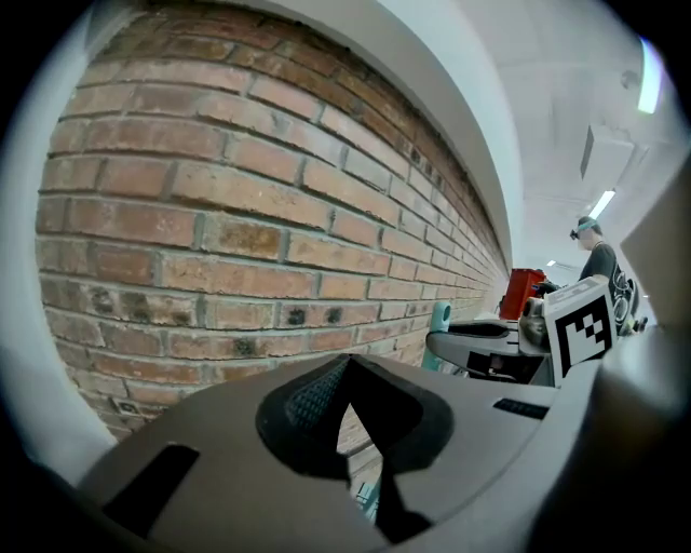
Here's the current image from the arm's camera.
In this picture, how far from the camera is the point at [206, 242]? The point at [206, 242] sits 17.2 cm from the camera.
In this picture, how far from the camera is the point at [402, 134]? The point at [402, 134] sits 30.0 cm from the camera.
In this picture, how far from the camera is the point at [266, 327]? The point at [266, 327] sits 24.5 cm from the camera.
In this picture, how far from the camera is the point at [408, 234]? The point at [408, 234] sits 38.9 cm from the camera.
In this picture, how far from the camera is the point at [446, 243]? The point at [446, 243] sits 52.1 cm from the camera.
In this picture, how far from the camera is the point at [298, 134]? The point at [298, 134] sits 19.7 cm from the camera.
